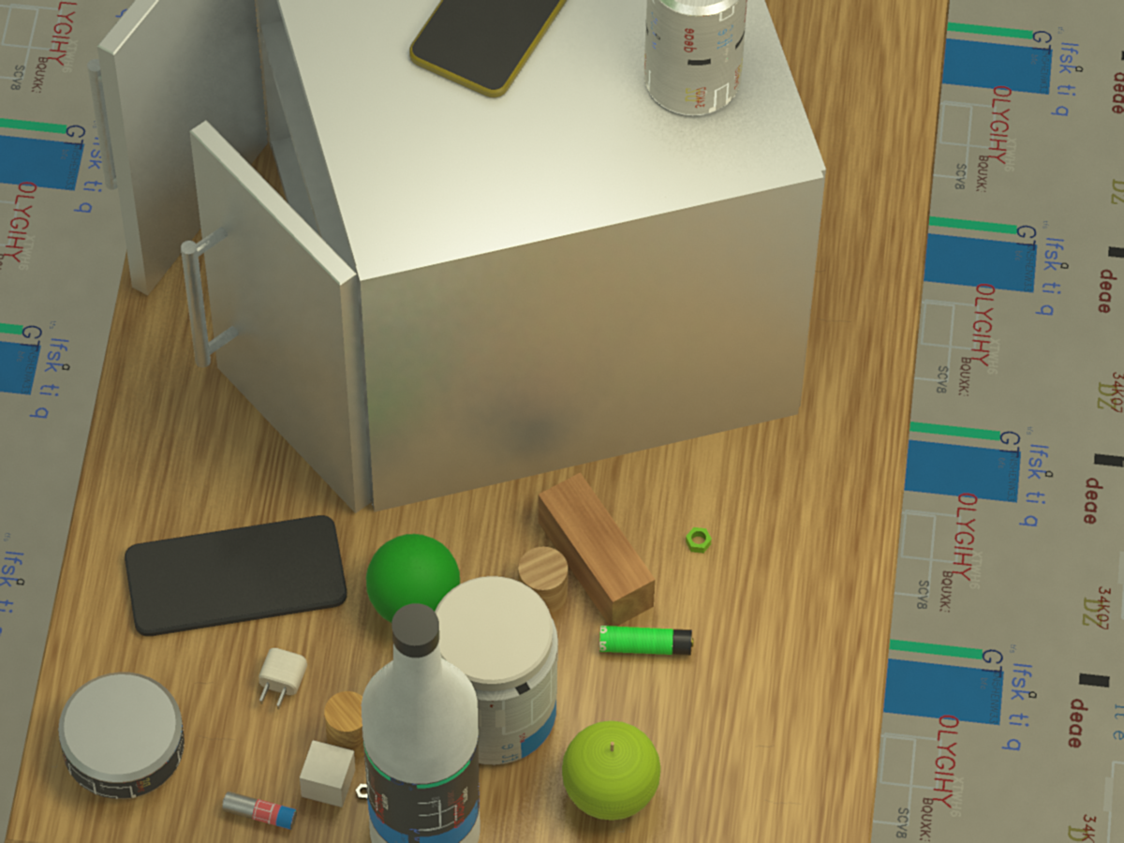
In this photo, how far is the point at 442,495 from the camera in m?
3.11

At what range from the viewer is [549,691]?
9.673ft

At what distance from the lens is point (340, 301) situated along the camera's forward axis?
2.85 m

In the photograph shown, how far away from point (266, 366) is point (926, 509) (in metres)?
1.14

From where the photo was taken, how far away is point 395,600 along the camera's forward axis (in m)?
3.01

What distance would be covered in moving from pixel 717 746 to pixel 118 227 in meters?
1.38

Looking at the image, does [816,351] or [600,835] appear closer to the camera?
[600,835]

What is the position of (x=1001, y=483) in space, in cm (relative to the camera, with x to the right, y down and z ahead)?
(41.5, 5.9, 406.7)

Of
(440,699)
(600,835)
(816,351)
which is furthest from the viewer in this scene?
(816,351)

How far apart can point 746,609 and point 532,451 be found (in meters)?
0.19

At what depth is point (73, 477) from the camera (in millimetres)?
4063

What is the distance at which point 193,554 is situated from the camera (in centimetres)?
307.4

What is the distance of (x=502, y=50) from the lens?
292.1 centimetres

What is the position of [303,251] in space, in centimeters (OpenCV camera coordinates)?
(-17.1, -11.3, 285.5)

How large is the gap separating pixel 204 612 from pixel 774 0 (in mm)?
684

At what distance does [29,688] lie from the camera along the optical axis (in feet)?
12.96

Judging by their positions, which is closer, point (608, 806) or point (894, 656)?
point (608, 806)
